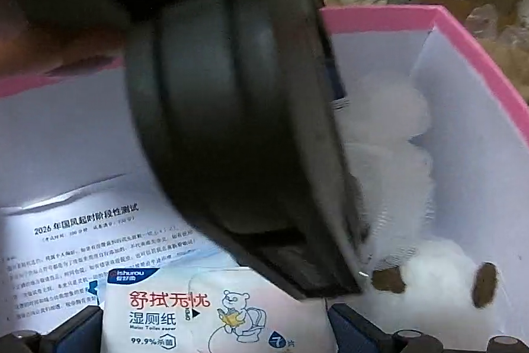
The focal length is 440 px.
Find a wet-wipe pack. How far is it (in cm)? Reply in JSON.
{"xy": [186, 328], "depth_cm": 13.7}
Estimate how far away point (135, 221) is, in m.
0.238
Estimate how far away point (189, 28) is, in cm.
5.2
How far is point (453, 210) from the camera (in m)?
0.216
